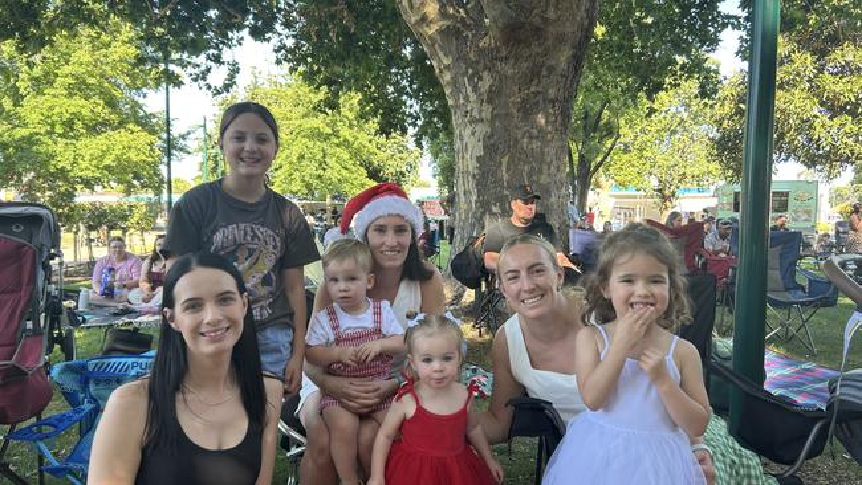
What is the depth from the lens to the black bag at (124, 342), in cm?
398.4
